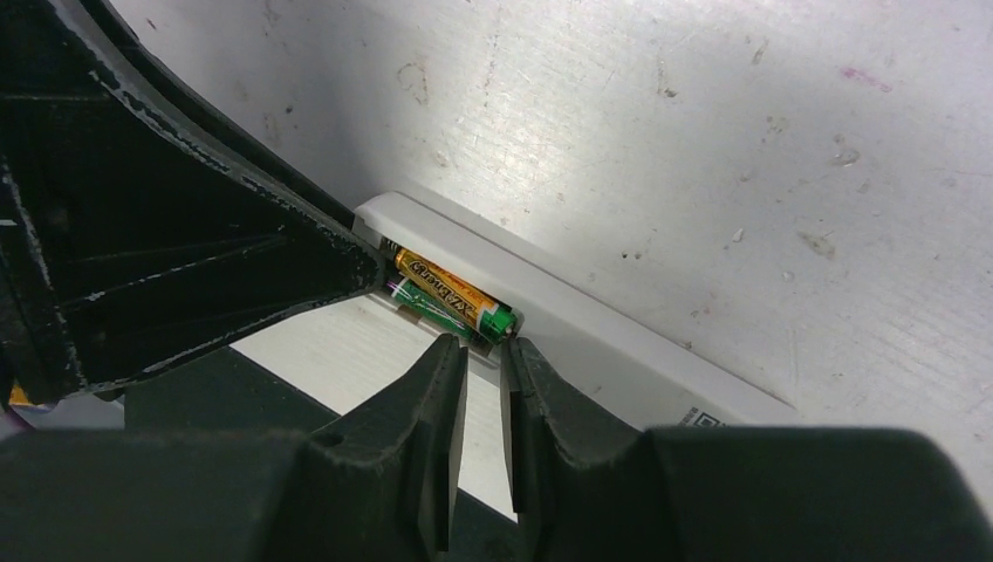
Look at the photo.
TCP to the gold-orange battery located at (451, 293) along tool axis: 1.3 cm
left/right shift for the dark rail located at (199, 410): 14.7 cm to the left
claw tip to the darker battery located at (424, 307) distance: 2.3 cm
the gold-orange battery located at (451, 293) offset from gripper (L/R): 0.9 cm to the left
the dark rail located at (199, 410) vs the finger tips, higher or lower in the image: lower
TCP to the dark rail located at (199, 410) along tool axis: 3.3 cm
